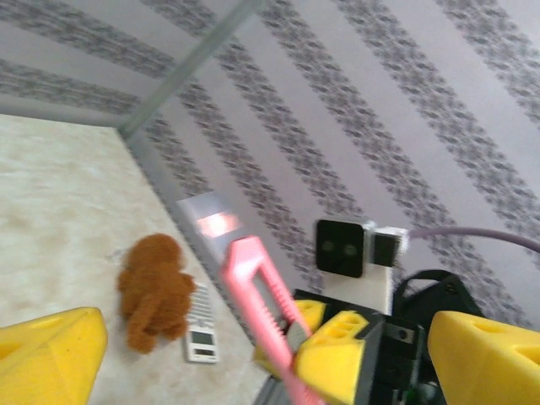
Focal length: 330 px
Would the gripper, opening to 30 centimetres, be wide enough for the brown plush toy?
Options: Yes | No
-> Yes
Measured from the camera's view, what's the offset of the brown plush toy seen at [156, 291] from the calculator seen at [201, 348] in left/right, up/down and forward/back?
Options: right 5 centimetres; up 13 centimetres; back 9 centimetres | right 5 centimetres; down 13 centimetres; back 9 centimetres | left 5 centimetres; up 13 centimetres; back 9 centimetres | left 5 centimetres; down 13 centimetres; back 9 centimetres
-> left 5 centimetres; up 13 centimetres; back 9 centimetres
